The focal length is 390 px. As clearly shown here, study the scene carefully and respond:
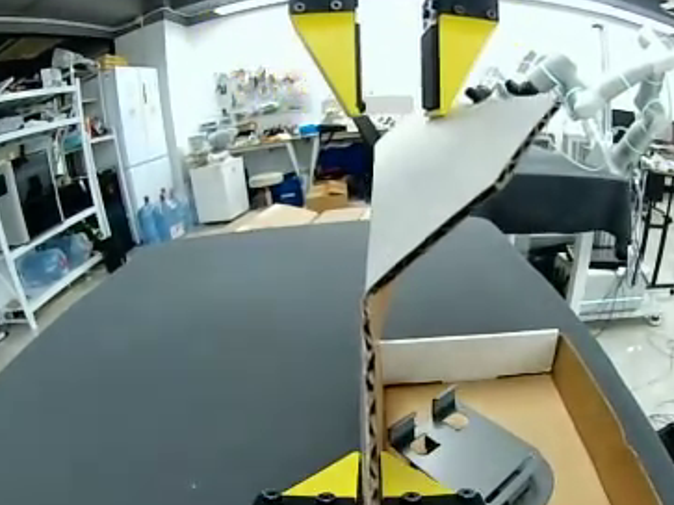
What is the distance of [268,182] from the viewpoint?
399.5 centimetres

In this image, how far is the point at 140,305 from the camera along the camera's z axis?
0.48m

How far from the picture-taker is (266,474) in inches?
8.35

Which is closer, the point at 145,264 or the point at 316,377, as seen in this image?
the point at 316,377

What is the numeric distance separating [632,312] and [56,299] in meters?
3.94

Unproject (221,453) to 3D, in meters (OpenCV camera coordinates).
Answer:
(-0.081, 0.132, 0.232)

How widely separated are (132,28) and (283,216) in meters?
4.33

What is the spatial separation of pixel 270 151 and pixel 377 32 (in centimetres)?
199.2

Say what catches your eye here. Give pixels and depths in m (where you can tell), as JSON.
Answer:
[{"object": "box", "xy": [476, 355], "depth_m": 0.264}, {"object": "phone stand", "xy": [478, 457], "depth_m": 0.182}, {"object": "lid", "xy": [413, 234]}]

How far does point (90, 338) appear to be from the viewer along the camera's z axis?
1.347ft

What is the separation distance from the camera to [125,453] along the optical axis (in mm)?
233

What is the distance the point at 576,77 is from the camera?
1070 millimetres

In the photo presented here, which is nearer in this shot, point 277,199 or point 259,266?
point 259,266

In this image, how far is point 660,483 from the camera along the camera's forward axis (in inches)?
5.74

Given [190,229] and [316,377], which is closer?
[316,377]

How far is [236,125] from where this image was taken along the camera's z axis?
475.0 cm

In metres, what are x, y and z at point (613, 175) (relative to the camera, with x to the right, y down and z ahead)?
(0.946, -0.311, 1.109)

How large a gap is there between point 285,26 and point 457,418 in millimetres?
5227
